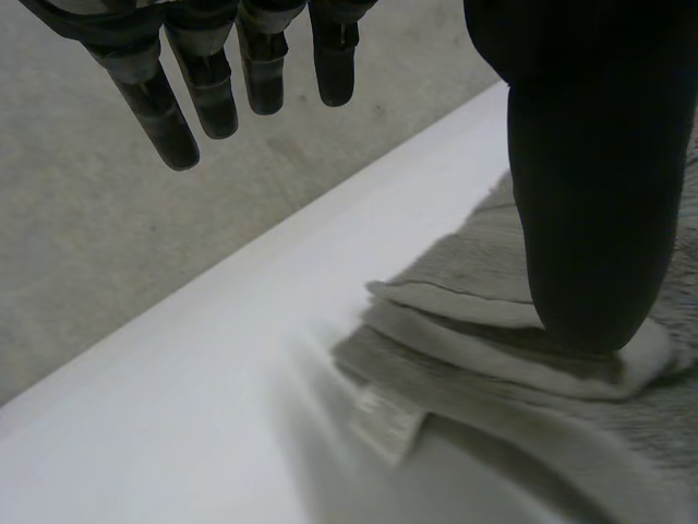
**Question:** What depth does the camera see the spot at (241, 198) at? Measure in inches.
**Answer:** about 27.2 inches

**Question:** In three-dimensional space, how far apart are the spot at (59, 318) and the spot at (241, 198)? Measure in inches.
**Answer:** about 12.7 inches

**Question:** Depth reading at the spot at (360, 188)? Measure in inches.
**Answer:** about 26.4 inches

**Question:** Is the spot at (67, 94) less than 50 inches out from the lens? (Y/N)
**Answer:** Y

